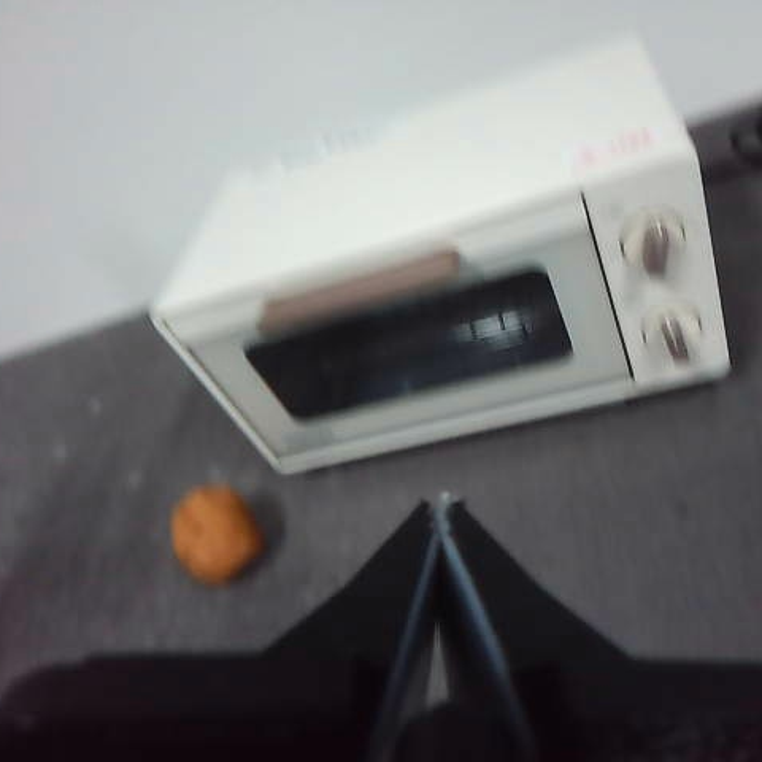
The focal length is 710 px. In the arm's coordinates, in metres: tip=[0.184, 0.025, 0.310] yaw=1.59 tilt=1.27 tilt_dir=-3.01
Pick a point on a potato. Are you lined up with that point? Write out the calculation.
Potato: pixel (216, 531)
Going straight down, the gripper lands: below the image
Error right in the image ≈ -0.260 m
Error up in the image ≈ 0.249 m
Image right, in the arm's axes = (cos(yaw), sin(yaw)) = (cos(1.59), sin(1.59)) = (-0.019, 1.000)
Image up, in the arm's axes = (-sin(yaw), cos(yaw)) = (-1.000, -0.019)
Move = error right × image right + error up × image up = -0.260 × (-0.019, 1.000) + 0.249 × (-1.000, -0.019) = (-0.244, -0.265) m
Goal = tip + move = (0.184, 0.025) + (-0.244, -0.265) = (-0.060, -0.240) m
Distance to move = √((-0.244)² + (-0.265)²) = 0.360 m
Lined up (within 0.02 m)? 0.360 ≥ 0.02, so no
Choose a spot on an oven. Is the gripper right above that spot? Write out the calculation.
Oven: pixel (450, 262)
Going straight down, the gripper lands: below the image
Error right in the image ≈ -0.033 m
Error up in the image ≈ 0.284 m
Image right, in the arm's axes = (cos(yaw), sin(yaw)) = (cos(1.59), sin(1.59)) = (-0.019, 1.000)
Image up, in the arm's axes = (-sin(yaw), cos(yaw)) = (-1.000, -0.019)
Move = error right × image right + error up × image up = -0.033 × (-0.019, 1.000) + 0.284 × (-1.000, -0.019) = (-0.283, -0.038) m
Goal = tip + move = (0.184, 0.025) + (-0.283, -0.038) = (-0.099, -0.013) m
Distance to move = √((-0.283)² + (-0.038)²) = 0.286 m
Lined up (within 0.02 m)? 0.286 ≥ 0.02, so no
